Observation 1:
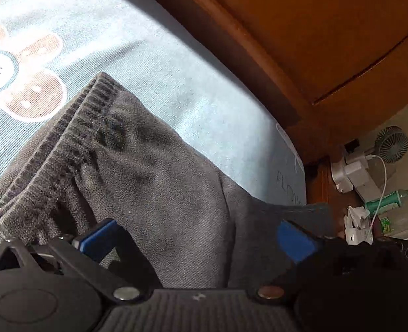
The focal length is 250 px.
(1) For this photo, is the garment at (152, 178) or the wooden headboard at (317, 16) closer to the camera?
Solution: The nearer one is the garment.
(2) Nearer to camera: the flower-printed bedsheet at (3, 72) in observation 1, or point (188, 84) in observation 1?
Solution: The flower-printed bedsheet at (3, 72) in observation 1, I think.
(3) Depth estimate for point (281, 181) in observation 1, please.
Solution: Its depth is about 330 mm.
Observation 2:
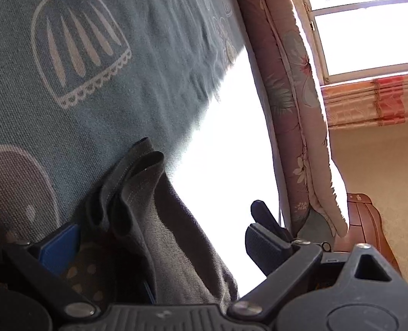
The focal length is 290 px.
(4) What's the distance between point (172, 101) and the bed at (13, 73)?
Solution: Roughly 179 mm.
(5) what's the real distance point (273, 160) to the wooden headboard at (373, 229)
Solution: My estimate is 1277 mm.
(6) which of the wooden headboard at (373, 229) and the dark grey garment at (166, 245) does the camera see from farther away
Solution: The wooden headboard is the farther one.
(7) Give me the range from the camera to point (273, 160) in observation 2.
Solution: Point (273, 160) in observation 2 sits about 927 mm away.
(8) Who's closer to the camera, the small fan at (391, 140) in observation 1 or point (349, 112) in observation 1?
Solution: Point (349, 112) in observation 1 is in front.
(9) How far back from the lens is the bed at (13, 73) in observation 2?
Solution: That's 118 mm.
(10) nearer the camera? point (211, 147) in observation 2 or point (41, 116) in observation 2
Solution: It looks like point (41, 116) in observation 2 is nearer.
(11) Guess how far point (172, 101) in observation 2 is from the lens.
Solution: About 284 mm from the camera.
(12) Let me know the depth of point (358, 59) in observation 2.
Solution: It's roughly 2357 mm from the lens.
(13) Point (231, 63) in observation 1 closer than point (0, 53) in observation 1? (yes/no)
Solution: no
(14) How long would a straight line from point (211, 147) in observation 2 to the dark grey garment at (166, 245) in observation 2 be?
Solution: Approximately 169 mm.
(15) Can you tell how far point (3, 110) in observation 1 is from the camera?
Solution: 120 mm or so.
